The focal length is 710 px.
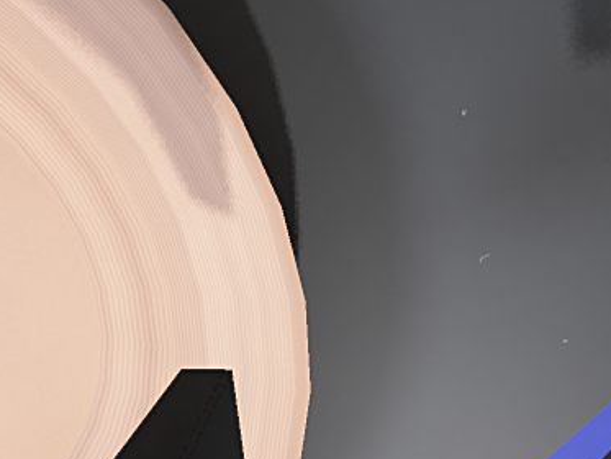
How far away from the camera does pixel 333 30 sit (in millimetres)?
152

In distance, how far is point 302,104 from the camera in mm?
158

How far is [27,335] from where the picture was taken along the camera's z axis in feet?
0.586

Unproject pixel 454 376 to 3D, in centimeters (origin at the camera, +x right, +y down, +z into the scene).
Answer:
(3.7, 3.7, 17.6)

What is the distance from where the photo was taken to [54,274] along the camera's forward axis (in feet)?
0.568

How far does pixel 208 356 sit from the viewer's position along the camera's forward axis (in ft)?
0.538

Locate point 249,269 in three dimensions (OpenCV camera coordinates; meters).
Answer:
(-0.010, 0.008, 0.150)

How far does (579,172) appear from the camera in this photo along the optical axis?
6.14 inches

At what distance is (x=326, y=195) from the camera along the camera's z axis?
0.164m

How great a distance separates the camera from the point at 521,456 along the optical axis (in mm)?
181

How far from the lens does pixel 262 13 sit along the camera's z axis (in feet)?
0.503
